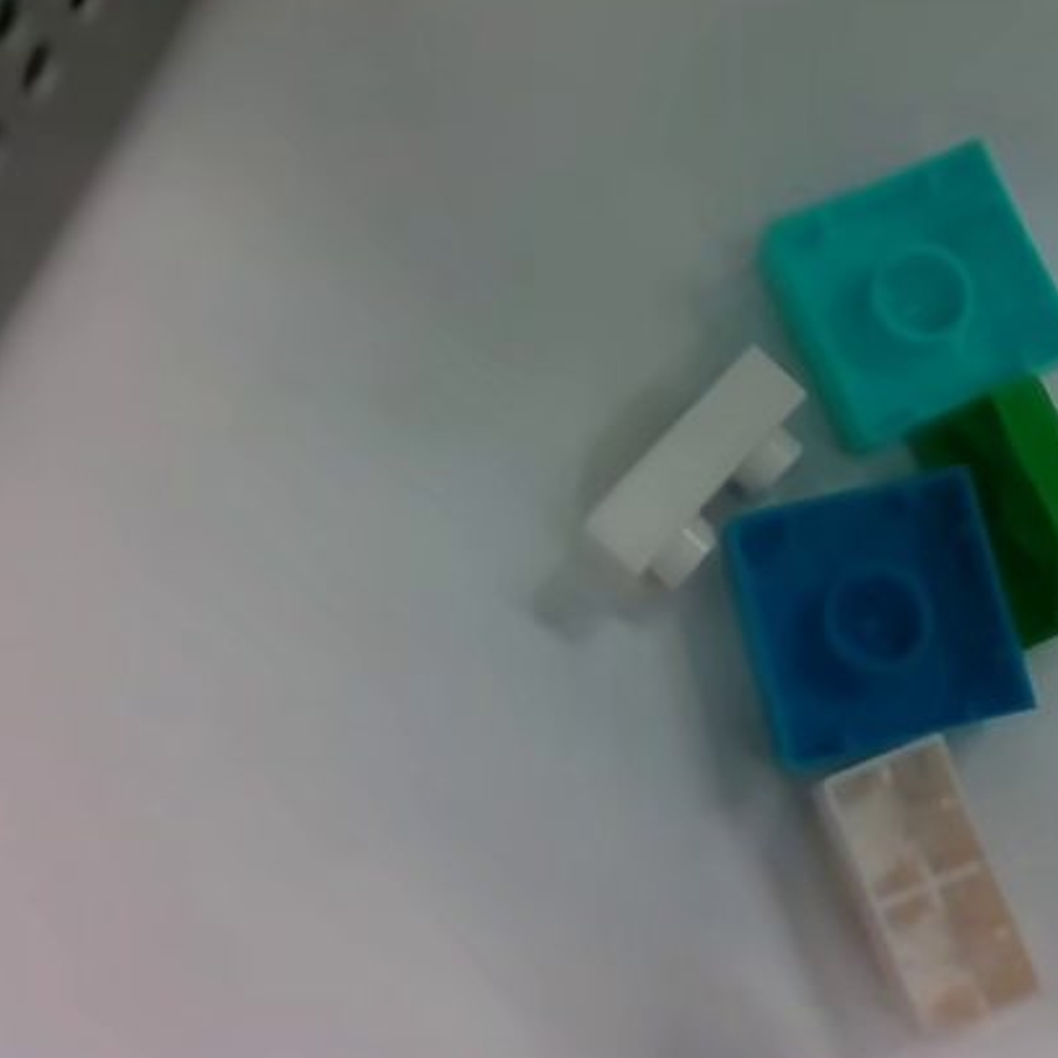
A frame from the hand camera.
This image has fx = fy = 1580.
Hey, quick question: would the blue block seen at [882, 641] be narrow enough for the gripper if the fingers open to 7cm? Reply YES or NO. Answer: YES.
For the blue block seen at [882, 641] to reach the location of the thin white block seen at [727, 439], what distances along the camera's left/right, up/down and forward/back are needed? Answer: Left 1.9cm / up 2.5cm / back 0.2cm.
